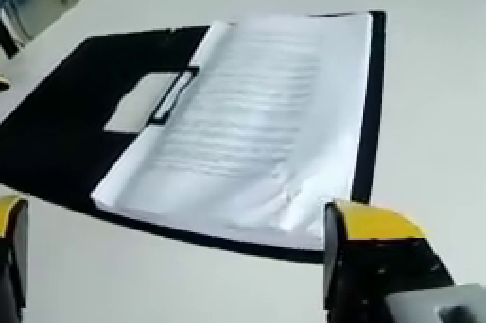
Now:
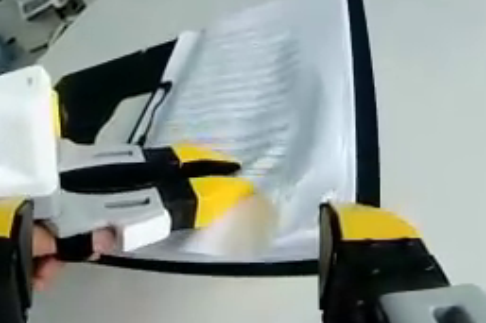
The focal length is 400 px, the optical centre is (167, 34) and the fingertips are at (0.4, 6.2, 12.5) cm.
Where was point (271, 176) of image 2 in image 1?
[280, 167]
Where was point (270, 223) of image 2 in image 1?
[278, 210]
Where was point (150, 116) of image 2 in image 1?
[175, 94]
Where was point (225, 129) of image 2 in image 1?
[244, 117]
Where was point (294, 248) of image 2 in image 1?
[299, 236]
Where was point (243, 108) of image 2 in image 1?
[262, 102]
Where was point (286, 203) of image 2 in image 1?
[293, 194]
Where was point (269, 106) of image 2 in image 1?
[286, 106]
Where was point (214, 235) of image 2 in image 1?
[227, 212]
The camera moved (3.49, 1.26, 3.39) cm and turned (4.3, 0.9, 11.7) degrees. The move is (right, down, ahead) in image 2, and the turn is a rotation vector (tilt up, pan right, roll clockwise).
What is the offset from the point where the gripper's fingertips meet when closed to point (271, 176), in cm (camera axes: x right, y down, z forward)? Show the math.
In image 1: (280, 167)
Lens distortion: too large to triangulate
Depth ≈ 24.3 cm
Right of the camera ≈ 6.7 cm
Down from the camera ≈ 9.2 cm
From the fingertips = (right, down, depth) - fingertips = (6.7, 9.2, 24.3) - (0.4, 6.2, 12.5) = (6.3, 3.0, 11.8) cm
If I closed now, would that point be between the fingertips? no
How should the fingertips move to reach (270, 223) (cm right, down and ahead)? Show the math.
In image 1: (278, 210)
Lens distortion: too large to triangulate
Depth ≈ 21.2 cm
Right of the camera ≈ 6.1 cm
Down from the camera ≈ 11.2 cm
From the fingertips = (right, down, depth) - fingertips = (6.1, 11.2, 21.2) - (0.4, 6.2, 12.5) = (5.7, 5.0, 8.7) cm
If I closed now, would that point be between the fingertips? no
